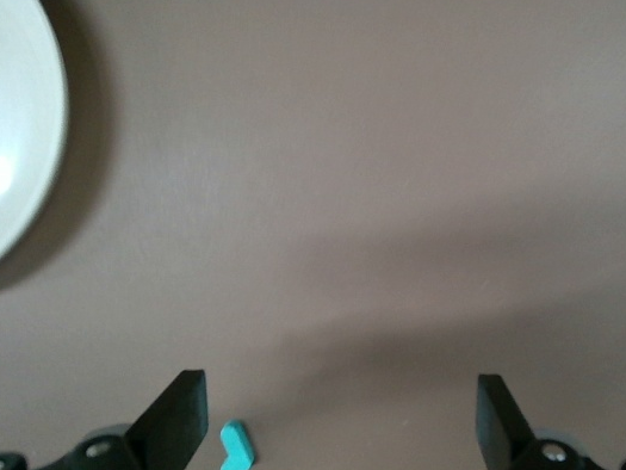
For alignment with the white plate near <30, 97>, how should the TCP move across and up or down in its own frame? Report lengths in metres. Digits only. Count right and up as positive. [-0.163, 0.111]
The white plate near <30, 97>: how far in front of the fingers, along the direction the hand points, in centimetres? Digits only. 8.2
